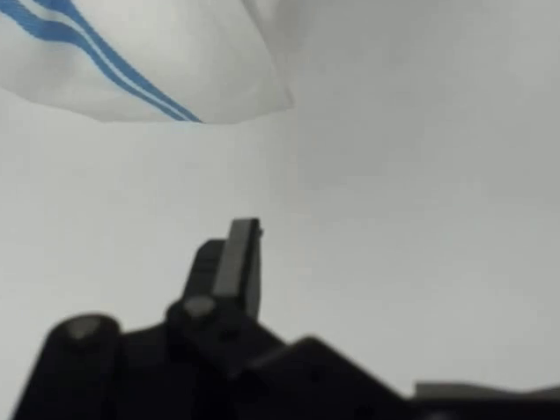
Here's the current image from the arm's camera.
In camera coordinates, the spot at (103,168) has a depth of fifty-eight centimetres.
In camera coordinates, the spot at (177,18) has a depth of thirty-one centimetres.
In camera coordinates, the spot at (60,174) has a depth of fifty-eight centimetres.
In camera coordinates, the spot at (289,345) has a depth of ten centimetres.
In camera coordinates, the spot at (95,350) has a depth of eleven centimetres.
